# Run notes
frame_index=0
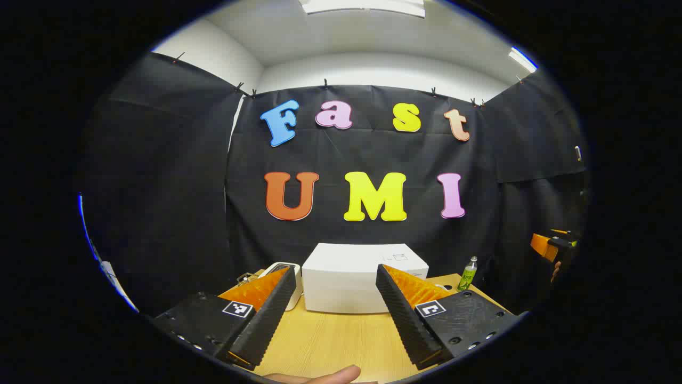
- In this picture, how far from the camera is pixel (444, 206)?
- ~83.3 cm.
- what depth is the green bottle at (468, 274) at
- ~48.8 cm.
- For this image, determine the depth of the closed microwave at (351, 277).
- ~44.7 cm.
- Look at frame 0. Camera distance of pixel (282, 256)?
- ~86.1 cm.
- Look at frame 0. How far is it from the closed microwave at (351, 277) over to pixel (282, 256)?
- ~56.1 cm.
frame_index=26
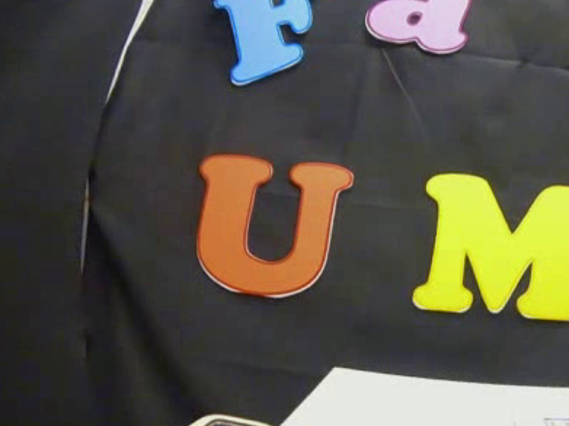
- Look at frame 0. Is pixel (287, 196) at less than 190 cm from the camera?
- Yes.
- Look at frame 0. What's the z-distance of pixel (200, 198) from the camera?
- ~68.4 cm.
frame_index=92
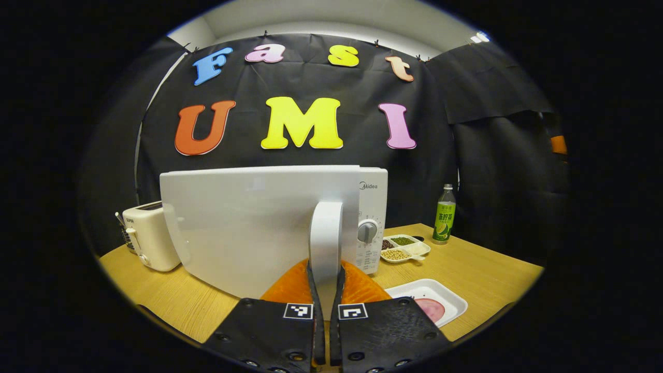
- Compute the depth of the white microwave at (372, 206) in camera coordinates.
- ~26.4 cm.
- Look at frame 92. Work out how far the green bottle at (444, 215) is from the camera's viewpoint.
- ~39.7 cm.
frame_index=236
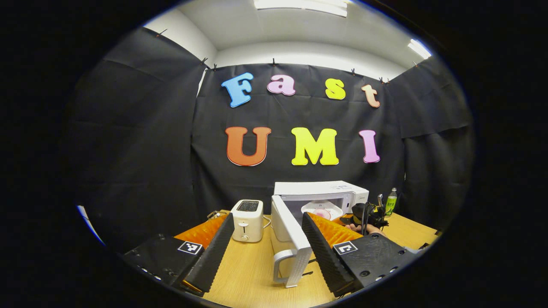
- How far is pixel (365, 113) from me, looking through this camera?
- ~89.6 cm.
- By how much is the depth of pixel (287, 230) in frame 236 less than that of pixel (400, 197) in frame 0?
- 65.2 cm.
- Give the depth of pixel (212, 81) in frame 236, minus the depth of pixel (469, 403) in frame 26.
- 37.9 cm.
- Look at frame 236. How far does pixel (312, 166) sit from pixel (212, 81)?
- ~111.6 cm.
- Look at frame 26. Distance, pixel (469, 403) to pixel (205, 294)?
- ~56.0 cm.
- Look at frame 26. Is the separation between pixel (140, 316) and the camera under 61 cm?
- No.
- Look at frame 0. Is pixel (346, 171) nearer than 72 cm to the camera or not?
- No.
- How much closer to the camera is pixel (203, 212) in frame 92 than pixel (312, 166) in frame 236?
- 75.3 cm.
